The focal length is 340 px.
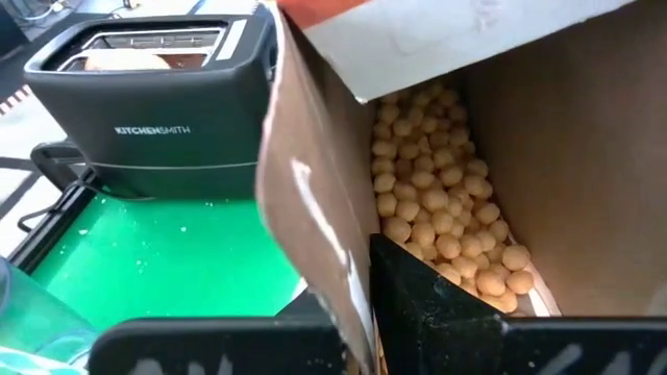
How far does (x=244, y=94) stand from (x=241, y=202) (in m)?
0.142

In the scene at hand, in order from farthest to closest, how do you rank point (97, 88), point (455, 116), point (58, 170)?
point (58, 170)
point (97, 88)
point (455, 116)

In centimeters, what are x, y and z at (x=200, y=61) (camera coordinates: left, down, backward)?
(11.7, -11.1, -28.8)

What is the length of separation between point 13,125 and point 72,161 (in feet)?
7.066

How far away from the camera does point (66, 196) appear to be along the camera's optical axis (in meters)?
0.391

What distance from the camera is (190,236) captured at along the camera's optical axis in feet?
1.190

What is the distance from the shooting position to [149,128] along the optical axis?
0.311m

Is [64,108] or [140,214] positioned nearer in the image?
[64,108]

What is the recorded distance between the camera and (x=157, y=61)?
0.967ft

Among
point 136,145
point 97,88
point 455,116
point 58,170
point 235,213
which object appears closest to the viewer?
point 455,116

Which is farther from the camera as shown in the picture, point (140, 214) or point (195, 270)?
point (140, 214)

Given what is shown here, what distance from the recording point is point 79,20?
2.725 metres

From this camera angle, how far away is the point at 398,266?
0.080 meters

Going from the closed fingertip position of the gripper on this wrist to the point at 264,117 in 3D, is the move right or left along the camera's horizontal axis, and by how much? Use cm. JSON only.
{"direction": "left", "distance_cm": 7.8}

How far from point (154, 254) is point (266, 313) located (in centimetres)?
14.2

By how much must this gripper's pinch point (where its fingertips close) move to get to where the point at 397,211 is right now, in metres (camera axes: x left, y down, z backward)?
(-0.018, -0.009, -0.046)

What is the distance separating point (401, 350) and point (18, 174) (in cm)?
224.0

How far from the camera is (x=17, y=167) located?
168.1 cm

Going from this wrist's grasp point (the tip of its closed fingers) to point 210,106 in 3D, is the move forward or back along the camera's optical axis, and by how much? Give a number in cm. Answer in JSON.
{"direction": "forward", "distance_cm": 18.3}

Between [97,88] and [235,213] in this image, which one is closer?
[97,88]

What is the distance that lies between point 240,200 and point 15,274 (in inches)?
8.59

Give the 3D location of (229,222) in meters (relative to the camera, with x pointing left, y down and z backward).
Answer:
(0.118, 0.035, -0.371)

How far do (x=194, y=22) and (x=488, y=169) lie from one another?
1.043 feet

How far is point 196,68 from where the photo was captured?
280mm

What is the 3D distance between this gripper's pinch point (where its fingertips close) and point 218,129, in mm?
246

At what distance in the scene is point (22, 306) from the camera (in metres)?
0.182

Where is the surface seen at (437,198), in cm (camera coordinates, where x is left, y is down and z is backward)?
(-4.7, 0.4, -15.7)
